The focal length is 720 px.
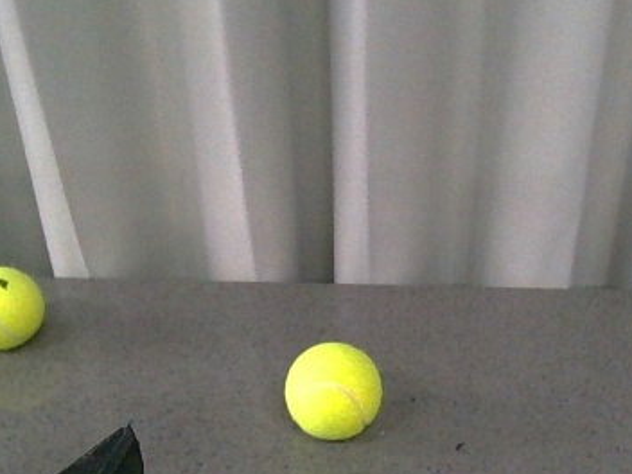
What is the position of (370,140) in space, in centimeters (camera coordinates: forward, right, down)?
(63.0, 4.8, -8.3)

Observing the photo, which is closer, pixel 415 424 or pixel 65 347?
pixel 415 424

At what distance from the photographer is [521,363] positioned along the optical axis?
22.68 inches

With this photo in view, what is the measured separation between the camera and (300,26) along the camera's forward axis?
2.083ft

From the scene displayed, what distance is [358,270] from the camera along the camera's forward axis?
70.6 cm

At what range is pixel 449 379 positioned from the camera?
55.8 centimetres

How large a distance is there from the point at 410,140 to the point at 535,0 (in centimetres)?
15.5

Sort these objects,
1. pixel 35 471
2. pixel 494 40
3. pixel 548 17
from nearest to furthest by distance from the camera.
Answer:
1. pixel 35 471
2. pixel 548 17
3. pixel 494 40

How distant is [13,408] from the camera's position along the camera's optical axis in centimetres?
54.8

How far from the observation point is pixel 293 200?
70.0cm

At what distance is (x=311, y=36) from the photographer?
2.099 ft

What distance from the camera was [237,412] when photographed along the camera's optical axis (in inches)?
21.00

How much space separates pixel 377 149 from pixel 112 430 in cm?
31.9

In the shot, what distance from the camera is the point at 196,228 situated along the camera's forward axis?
0.725 m

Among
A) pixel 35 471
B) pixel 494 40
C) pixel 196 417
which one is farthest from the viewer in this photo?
pixel 494 40

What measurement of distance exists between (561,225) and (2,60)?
52.1 centimetres

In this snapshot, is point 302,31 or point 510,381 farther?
point 302,31

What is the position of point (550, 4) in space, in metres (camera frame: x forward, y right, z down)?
(0.575, 0.189, -0.187)

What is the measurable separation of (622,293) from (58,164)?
21.36 inches

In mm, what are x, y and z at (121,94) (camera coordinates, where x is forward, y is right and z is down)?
(665, -173, -127)

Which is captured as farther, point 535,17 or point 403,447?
point 535,17

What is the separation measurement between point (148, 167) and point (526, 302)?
38.4cm

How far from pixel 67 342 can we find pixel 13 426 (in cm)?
10.9
